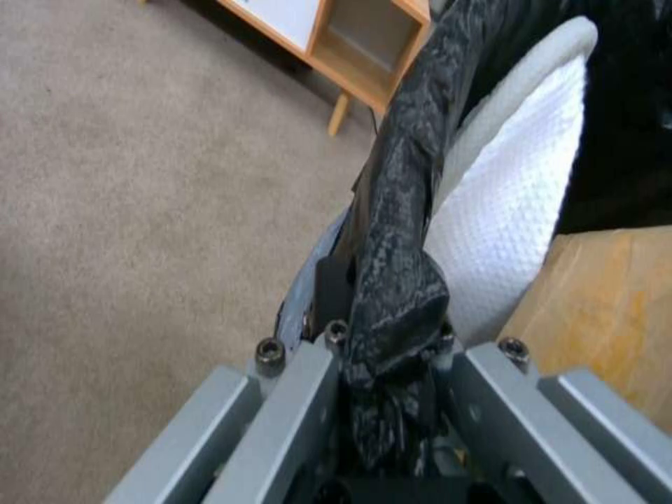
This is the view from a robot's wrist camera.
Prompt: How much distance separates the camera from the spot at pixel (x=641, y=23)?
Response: 0.136 metres, roughly.

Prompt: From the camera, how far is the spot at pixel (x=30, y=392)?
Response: It's about 0.453 metres away.

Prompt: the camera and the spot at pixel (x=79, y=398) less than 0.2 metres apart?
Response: no

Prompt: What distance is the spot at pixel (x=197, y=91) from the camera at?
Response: Somewhere near 0.958 metres.

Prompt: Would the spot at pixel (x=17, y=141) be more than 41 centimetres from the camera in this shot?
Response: yes

